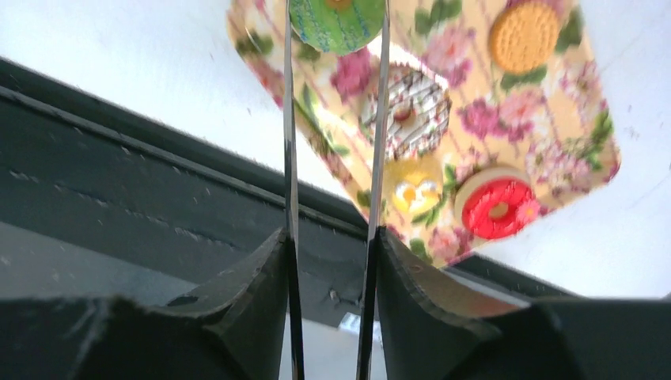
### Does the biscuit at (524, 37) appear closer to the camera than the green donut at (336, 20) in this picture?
nope

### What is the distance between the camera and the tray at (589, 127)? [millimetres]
Depth: 289 millimetres.

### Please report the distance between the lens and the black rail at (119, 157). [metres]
Around 0.304 metres.

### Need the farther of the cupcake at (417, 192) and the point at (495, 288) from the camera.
That would be the point at (495, 288).

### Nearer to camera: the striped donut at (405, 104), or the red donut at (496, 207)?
The closer one is the striped donut.

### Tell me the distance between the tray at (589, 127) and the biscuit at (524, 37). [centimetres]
It comes to 10.8 centimetres.

